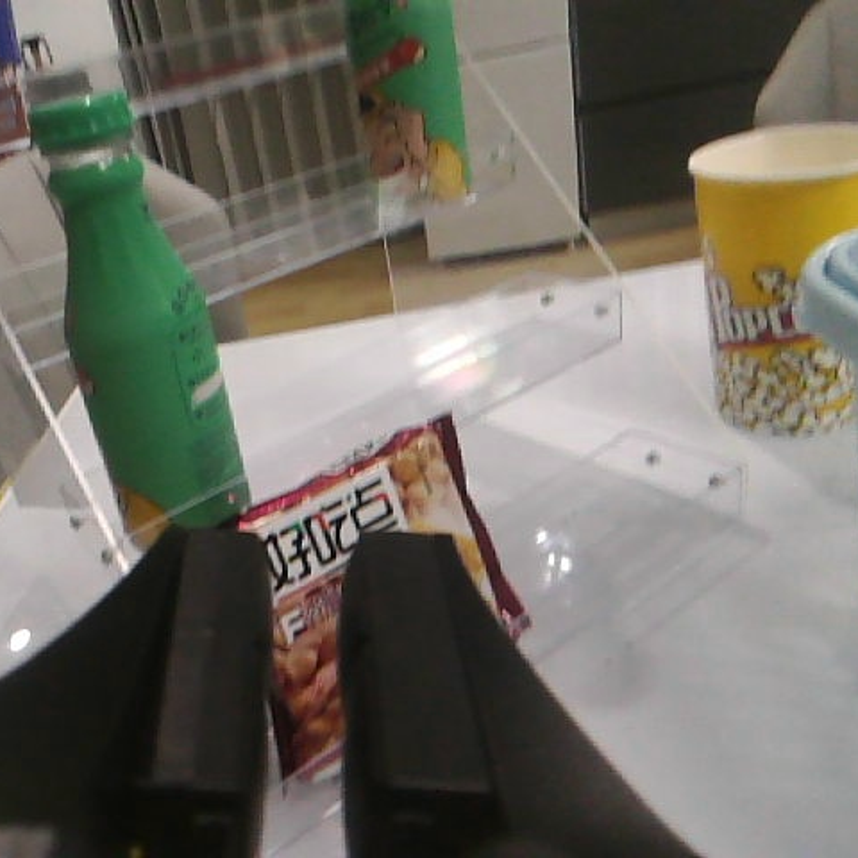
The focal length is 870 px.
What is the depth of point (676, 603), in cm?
46.9
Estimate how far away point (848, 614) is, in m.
0.438
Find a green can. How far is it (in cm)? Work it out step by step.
Location: (404, 49)
Edges: (359, 104), (460, 93)
Apparent size = √((460 - 359)² + (104 - 93)²) = 102 px
Real size ≈ 6.1 cm
Depth = focal length · real size / apparent size = 870 · 6.1 / 102 = 52.0 cm
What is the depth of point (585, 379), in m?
0.729
